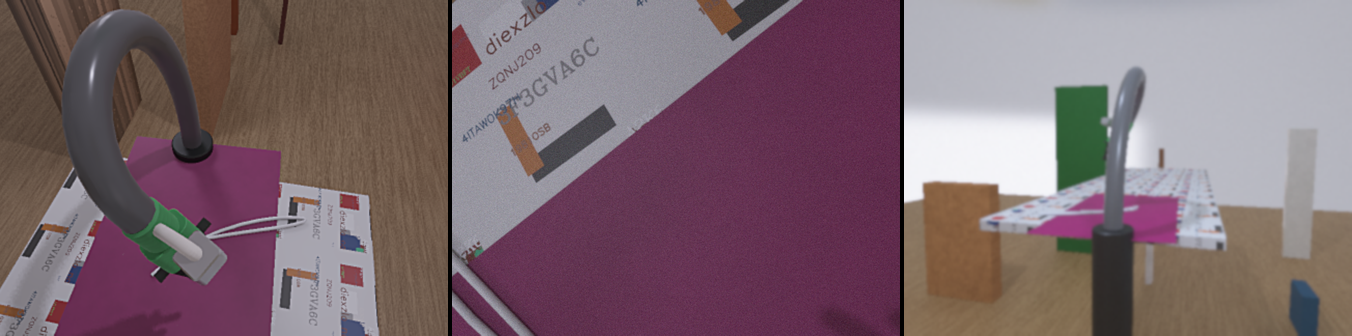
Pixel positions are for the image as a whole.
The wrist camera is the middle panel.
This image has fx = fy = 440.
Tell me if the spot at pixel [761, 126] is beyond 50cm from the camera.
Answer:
no
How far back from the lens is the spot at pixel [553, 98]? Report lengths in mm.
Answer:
about 283mm
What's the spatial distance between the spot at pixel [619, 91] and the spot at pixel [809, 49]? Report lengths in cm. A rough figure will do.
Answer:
about 11cm
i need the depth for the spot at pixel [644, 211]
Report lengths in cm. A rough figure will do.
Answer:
about 26cm
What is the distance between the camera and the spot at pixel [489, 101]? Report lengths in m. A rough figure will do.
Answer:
about 0.29m
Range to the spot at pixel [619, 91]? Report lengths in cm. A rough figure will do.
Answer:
about 27cm
